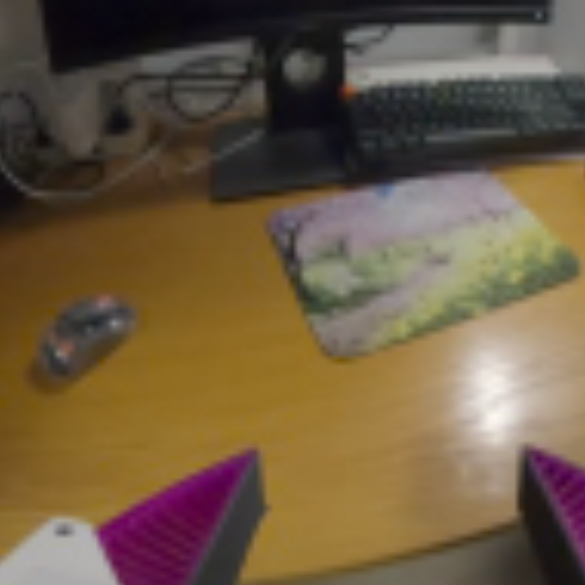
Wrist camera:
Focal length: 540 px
- the keyboard at pixel (458, 113) vs the small grey mouse at pixel (89, 335) farther: The keyboard
- the patterned mouse mat at pixel (427, 255) z-depth: 50.8 centimeters
- range to the spot at (76, 347): 43.7 centimeters
- more remote of the spot at (563, 440) and the spot at (341, 354): The spot at (341, 354)
- Distance (the small grey mouse at pixel (89, 335), the wooden desk at pixel (261, 434)): 17.5 centimeters
- Distance (the patterned mouse mat at pixel (427, 255), the spot at (341, 354)): 14.4 centimeters
- the wooden desk at pixel (261, 434) depth (from camera): 39.3 centimeters
